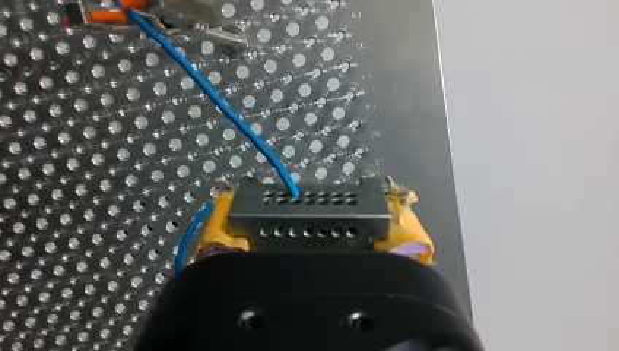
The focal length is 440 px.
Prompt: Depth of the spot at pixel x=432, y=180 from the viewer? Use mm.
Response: 315

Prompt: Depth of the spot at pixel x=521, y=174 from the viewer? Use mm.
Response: 321

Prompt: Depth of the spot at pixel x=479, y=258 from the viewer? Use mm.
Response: 337

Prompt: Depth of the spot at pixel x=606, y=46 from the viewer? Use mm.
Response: 296

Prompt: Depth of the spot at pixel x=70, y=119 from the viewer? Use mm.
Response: 321

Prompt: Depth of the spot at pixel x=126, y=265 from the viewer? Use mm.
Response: 347

